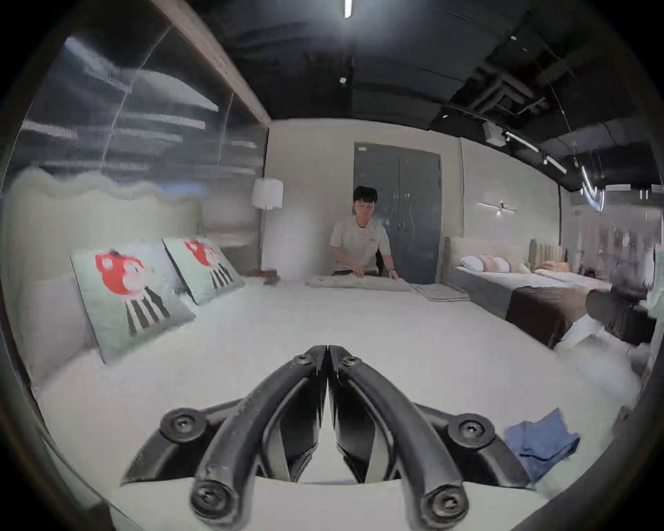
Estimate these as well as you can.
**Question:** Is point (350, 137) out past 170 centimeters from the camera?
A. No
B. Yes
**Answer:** B

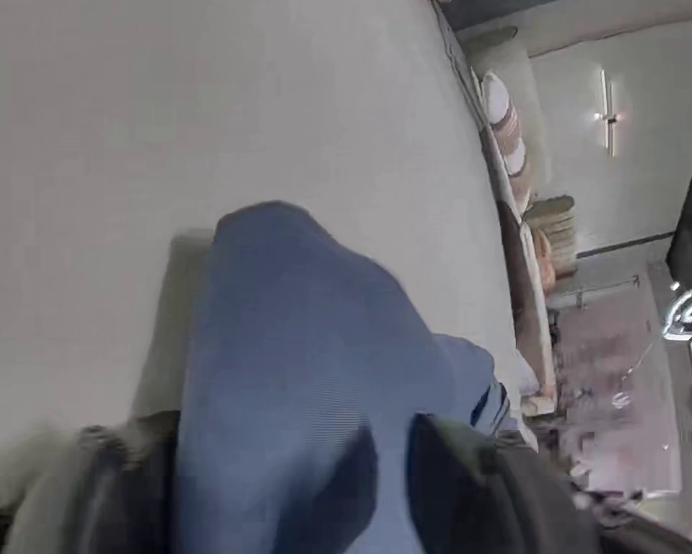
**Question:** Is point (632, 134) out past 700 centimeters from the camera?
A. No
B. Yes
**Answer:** A

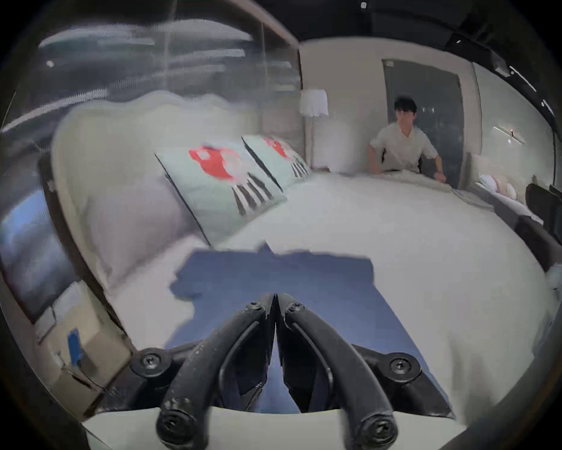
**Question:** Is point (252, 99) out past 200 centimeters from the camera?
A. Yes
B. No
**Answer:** B

